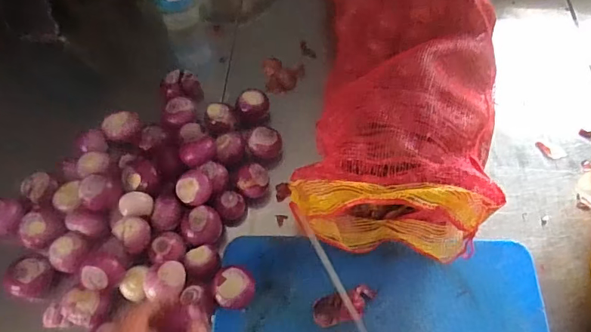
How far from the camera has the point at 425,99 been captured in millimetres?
546

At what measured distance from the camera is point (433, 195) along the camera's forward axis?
1.588 feet

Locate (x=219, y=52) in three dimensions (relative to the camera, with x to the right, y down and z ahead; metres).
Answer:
(-0.140, -0.212, 0.867)

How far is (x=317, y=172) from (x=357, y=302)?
0.163 meters

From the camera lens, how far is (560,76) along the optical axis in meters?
0.743

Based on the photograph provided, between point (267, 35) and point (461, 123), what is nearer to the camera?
point (461, 123)

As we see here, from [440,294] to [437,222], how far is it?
88 mm

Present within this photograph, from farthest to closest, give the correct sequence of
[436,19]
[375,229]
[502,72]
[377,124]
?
1. [502,72]
2. [436,19]
3. [375,229]
4. [377,124]

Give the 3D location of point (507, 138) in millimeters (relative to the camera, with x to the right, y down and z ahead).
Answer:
(324, -42, 683)

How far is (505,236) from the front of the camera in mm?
616

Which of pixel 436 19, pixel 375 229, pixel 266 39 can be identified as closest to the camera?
pixel 375 229

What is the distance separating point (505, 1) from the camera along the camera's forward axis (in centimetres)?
84.3

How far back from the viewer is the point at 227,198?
2.054 ft

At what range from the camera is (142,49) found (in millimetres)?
940

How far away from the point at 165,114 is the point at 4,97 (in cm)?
32.7

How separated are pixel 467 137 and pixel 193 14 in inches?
21.30

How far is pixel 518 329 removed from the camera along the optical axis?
534mm

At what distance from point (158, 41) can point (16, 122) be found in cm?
29.5

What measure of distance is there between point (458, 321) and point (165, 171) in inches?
16.67

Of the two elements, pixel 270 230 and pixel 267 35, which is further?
pixel 267 35

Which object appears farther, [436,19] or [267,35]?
[267,35]

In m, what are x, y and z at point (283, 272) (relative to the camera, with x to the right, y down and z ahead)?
(-0.015, 0.131, 0.579)

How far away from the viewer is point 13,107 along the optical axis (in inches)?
32.12
